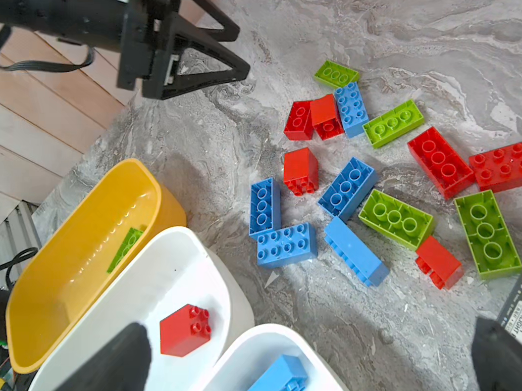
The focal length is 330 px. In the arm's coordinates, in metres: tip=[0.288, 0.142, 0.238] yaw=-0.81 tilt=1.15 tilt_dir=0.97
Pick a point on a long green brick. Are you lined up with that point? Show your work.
Long green brick: pixel (388, 215)
Going straight down, the gripper lands at: (426, 385)
Gap right in the picture ~ -0.005 m
Gap up in the picture ~ 0.129 m
Picture right, in the arm's axes = (cos(yaw), sin(yaw)) = (cos(-0.81), sin(-0.81)) = (0.689, -0.724)
Picture up, in the arm's axes = (-sin(yaw), cos(yaw)) = (0.724, 0.689)
Move = gap right * picture right + gap up * picture up = -0.005 * (0.689, -0.724) + 0.129 * (0.724, 0.689) = (0.090, 0.093) m
New position = tip + move = (0.288, 0.142) + (0.090, 0.093) = (0.378, 0.235) m
Length of the move = sqrt(0.090**2 + 0.093**2) = 0.129 m
Lined up (within 0.02 m)? 0.129 >= 0.02, so no
